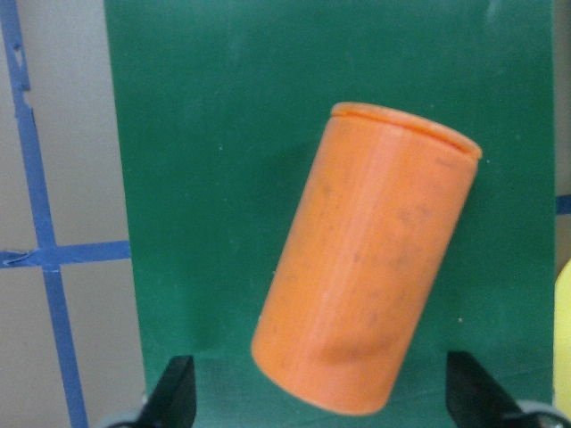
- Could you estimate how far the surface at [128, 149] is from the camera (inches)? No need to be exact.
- It's roughly 6in from the lens.
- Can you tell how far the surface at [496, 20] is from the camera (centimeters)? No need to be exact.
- About 14cm.
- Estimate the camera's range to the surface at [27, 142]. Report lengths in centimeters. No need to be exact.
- Its depth is about 22cm.
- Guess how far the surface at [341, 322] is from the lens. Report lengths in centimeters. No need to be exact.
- I'd say 12cm.
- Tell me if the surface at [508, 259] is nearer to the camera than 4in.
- no
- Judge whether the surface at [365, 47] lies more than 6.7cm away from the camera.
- yes
